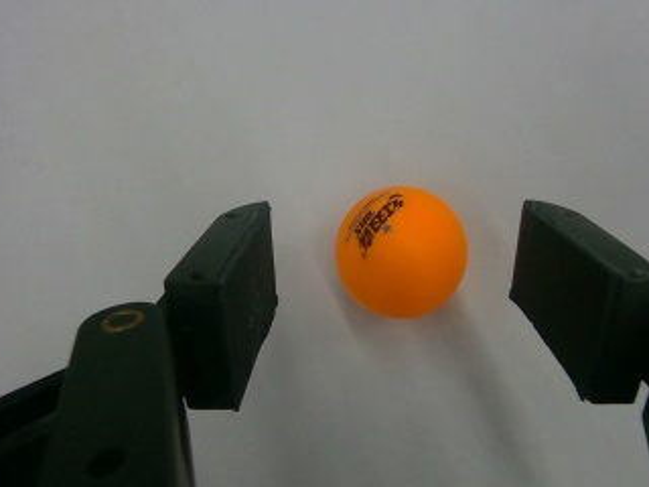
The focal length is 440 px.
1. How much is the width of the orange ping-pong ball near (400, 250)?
~3.9 centimeters
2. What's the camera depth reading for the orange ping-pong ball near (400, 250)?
~12.2 centimeters
